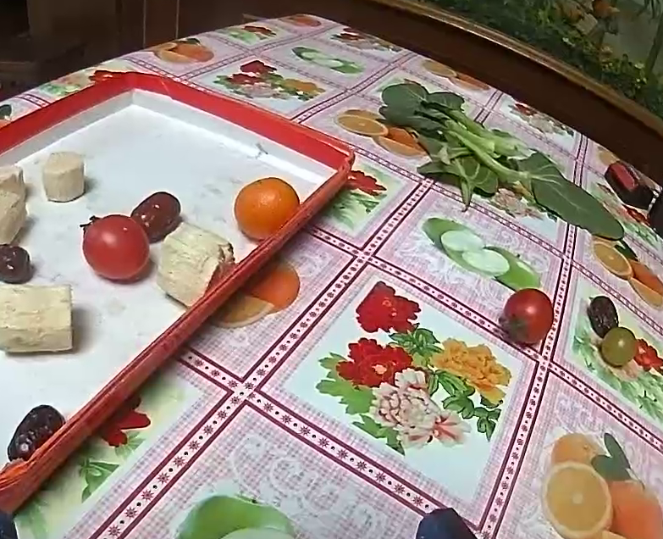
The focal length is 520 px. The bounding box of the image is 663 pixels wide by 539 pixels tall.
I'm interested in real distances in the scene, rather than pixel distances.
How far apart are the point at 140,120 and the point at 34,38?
1.410m

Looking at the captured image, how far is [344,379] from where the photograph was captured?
234 mm

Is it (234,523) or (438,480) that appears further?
(438,480)

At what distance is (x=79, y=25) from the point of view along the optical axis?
1.352m

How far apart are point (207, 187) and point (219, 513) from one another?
8.17 inches

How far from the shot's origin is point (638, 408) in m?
0.275

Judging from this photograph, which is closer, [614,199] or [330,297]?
[330,297]

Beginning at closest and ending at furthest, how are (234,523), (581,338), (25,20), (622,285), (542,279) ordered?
(234,523) → (581,338) → (542,279) → (622,285) → (25,20)

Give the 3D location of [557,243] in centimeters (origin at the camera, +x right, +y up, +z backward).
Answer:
(17.9, 2.6, -38.4)

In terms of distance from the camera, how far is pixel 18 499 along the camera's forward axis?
0.139 m

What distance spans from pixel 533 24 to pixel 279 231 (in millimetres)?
1215

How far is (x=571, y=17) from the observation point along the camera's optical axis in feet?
3.621

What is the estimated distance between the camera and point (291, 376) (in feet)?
0.747

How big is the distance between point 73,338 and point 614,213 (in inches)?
19.56

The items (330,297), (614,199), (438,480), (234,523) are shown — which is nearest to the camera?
(234,523)

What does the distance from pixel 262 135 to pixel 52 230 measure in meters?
0.164

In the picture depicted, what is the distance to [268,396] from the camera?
0.217 meters

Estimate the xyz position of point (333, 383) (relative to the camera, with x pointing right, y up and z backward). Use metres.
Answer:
(0.001, -0.051, -0.230)

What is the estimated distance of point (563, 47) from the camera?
1.131m

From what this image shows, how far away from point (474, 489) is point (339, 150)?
225 millimetres

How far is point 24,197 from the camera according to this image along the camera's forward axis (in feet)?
0.900

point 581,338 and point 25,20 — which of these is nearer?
point 581,338

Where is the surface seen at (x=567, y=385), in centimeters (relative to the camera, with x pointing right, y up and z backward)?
(13.7, -5.8, -27.1)
